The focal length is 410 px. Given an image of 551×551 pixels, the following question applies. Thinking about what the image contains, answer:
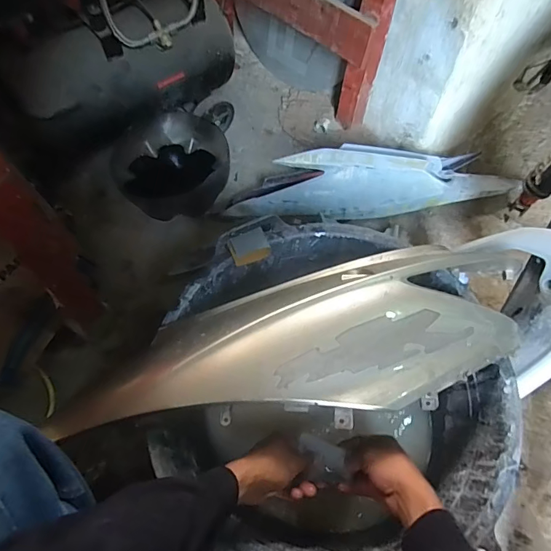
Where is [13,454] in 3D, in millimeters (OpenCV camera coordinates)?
(-198, 135, 312)

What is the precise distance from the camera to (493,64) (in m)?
0.89

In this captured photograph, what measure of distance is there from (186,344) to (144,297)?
1.234 feet

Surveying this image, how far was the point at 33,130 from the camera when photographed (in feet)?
2.61

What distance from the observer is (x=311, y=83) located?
1.09 m

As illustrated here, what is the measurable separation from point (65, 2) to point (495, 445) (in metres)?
0.97

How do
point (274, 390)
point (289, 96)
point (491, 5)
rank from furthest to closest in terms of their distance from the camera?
1. point (289, 96)
2. point (491, 5)
3. point (274, 390)

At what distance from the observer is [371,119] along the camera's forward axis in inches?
40.21

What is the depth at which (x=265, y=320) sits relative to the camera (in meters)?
0.49

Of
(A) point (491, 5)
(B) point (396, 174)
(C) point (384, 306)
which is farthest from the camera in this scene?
(B) point (396, 174)

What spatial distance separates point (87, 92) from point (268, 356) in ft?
2.08

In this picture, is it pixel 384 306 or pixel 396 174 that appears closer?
pixel 384 306

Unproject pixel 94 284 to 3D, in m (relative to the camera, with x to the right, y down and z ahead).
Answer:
(-0.359, 0.018, 0.820)

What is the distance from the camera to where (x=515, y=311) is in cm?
73.7

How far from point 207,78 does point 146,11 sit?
169 millimetres

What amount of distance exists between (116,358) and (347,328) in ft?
1.68

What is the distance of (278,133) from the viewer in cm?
108.6

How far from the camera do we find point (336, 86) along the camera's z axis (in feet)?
3.40

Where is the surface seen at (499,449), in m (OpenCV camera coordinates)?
(0.276, 0.214, 0.510)

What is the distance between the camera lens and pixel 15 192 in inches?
18.15

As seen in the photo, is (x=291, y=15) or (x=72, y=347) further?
(x=291, y=15)

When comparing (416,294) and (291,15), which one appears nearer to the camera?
(416,294)

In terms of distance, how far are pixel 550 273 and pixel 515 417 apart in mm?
259
